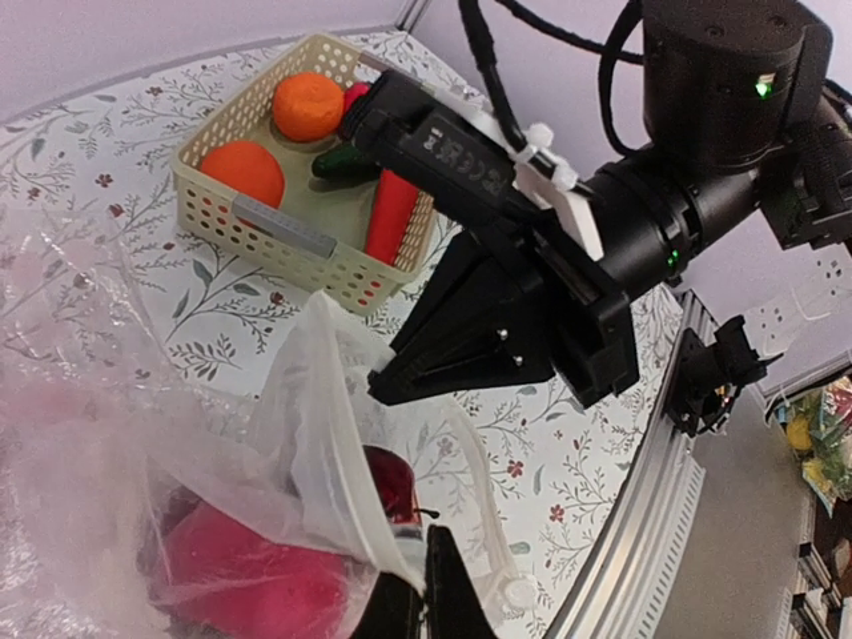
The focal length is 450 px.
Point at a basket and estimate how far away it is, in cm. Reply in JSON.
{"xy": [294, 242], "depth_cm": 31.1}
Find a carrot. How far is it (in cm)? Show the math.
Pixel: (394, 193)
Edge pixels: (374, 212), (408, 224)
Size in pixels = √((408 − 374)² + (224 − 212)²) = 36 px
True size ≈ 3.4 cm
Depth = focal length × true size / size in pixels = 450 × 3.4 / 36 = 42.5 cm
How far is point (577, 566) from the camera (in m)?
0.36
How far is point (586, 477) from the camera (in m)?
0.42
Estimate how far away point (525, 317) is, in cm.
16.6
